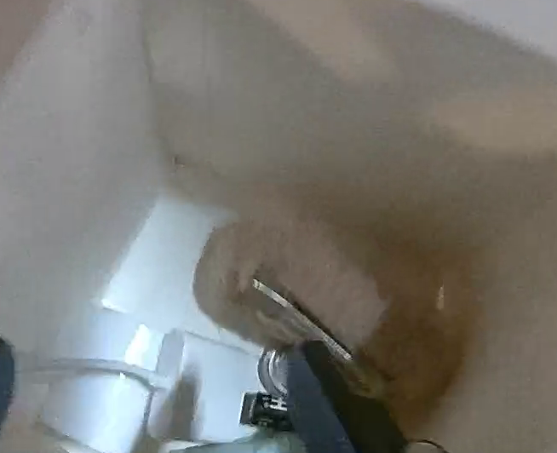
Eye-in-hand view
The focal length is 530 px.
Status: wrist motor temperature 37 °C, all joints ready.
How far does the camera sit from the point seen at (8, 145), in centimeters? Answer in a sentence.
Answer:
In this image, the depth of the point seen at (8, 145) is roughly 10.9 centimetres.
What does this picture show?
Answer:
It is a blurry close-up of a pale, container-like space with a jumble of small items at the bottom, including white blocky pieces, a tan rounded object, a shiny metallic strip and some dark parts.
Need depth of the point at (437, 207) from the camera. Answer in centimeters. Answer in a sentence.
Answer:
The distance from the camera to the point at (437, 207) is 18.8 centimetres.
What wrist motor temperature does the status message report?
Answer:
37 °C
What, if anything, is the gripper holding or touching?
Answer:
The view is too blurry and cluttered to tell whether the gripper is holding or touching anything.
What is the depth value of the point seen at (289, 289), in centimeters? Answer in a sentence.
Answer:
From the lens, the point seen at (289, 289) is about 21.0 centimetres away.
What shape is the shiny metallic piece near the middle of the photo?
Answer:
It is long, thin and straight.
